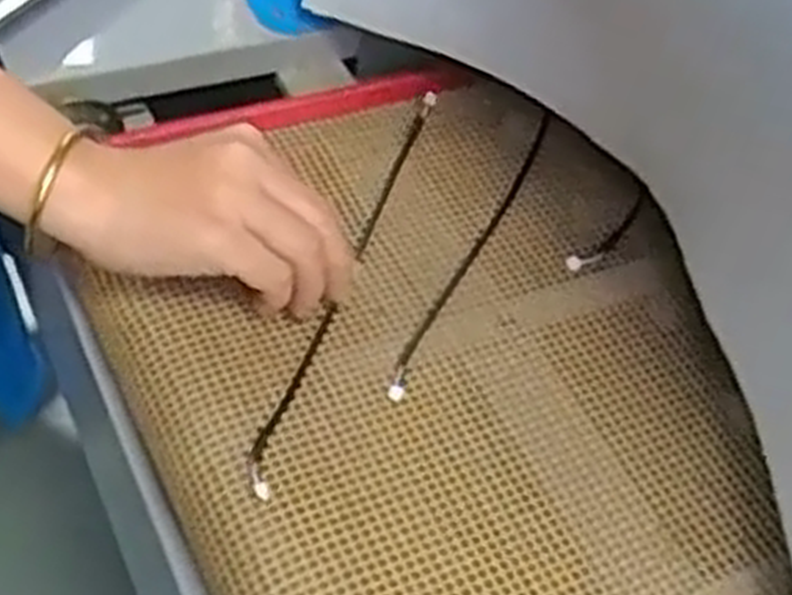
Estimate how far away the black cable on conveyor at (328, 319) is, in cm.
60.6
